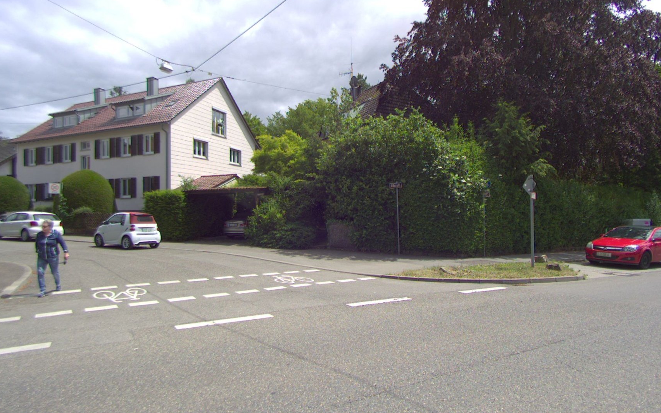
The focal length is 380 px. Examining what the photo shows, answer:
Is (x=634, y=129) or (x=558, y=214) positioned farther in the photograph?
(x=634, y=129)

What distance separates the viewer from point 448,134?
18.0m

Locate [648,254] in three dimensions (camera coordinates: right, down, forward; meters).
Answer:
(11.04, 1.60, 13.51)

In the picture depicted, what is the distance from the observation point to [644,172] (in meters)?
23.5

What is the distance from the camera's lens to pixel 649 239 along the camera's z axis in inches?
532

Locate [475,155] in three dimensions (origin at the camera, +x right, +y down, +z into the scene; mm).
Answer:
(6148, -2086, 16450)

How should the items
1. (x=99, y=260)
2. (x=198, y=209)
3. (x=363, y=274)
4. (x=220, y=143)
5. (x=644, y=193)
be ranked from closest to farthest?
(x=363, y=274) < (x=99, y=260) < (x=198, y=209) < (x=644, y=193) < (x=220, y=143)

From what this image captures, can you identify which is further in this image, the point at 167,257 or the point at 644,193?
the point at 644,193

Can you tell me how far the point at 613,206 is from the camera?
20220mm

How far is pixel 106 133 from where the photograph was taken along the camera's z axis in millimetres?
27584

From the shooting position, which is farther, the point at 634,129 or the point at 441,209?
the point at 634,129

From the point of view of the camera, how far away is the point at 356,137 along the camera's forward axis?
16.8 m

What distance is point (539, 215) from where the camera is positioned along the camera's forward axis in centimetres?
1735

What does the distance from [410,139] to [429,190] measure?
2295 millimetres

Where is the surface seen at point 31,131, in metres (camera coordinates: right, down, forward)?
(-24.39, -5.86, 30.68)

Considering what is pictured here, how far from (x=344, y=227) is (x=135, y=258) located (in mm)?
8234

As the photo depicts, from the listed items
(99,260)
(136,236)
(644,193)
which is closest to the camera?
(99,260)

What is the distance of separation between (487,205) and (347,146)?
634cm

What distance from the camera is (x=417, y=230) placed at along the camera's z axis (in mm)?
15359

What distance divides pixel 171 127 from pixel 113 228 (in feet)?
36.3

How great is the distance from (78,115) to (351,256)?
2808 cm

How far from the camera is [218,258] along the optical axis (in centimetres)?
1254

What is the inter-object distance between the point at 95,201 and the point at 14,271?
50.7 ft
